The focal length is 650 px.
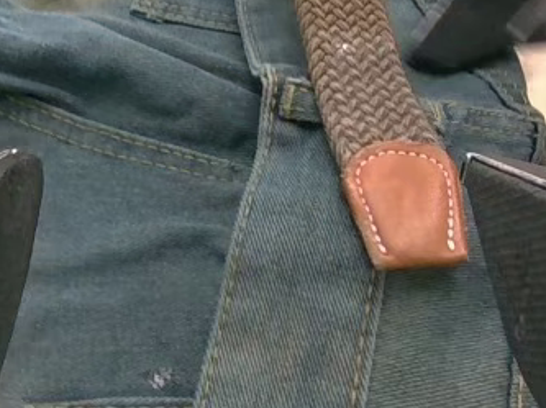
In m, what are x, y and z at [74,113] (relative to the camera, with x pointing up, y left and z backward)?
(0.026, 0.058, -0.184)

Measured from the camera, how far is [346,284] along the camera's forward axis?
16.9 cm

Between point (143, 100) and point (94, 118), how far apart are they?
1.6 cm

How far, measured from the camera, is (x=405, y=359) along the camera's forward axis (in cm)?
16.5

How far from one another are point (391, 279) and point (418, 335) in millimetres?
15

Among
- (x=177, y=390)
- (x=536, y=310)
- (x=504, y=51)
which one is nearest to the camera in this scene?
(x=536, y=310)

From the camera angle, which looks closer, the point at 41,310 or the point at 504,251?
the point at 504,251

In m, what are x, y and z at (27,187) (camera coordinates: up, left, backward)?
(0.002, 0.036, -0.092)

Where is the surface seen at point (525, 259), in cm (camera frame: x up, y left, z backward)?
(-0.7, -3.3, -9.0)

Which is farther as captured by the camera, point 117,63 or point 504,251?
point 117,63

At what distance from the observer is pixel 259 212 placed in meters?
0.17

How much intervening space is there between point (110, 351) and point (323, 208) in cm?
6.6

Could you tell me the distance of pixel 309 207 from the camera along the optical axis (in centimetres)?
17.6

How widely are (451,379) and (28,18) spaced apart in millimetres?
149

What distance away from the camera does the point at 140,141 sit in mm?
190

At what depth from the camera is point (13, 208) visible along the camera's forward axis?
85 mm

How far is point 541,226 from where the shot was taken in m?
0.08

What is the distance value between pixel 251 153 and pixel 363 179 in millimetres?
35

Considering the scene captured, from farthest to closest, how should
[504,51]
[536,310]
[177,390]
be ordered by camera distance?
[504,51], [177,390], [536,310]

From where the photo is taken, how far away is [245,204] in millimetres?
175

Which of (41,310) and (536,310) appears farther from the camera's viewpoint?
(41,310)

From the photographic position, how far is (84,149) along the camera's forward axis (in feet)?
0.60
